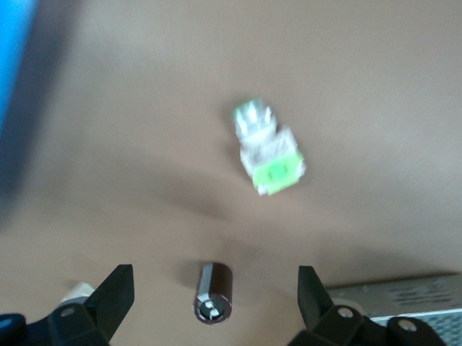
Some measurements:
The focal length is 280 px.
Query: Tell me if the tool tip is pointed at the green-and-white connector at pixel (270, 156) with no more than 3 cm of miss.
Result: no
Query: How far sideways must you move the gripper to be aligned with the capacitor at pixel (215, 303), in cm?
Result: For the capacitor at pixel (215, 303): 0.3 cm left.
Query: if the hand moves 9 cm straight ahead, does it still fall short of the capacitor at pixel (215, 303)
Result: no
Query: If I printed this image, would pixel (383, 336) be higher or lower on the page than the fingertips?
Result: In the image, pixel (383, 336) appears lower than the fingertips.
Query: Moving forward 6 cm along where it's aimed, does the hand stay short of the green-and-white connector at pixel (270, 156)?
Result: no
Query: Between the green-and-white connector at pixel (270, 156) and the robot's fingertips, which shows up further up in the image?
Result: In the image, the green-and-white connector at pixel (270, 156) appears further up.
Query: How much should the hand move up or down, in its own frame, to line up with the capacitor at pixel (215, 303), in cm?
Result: The gripper should go 3.7 cm down.
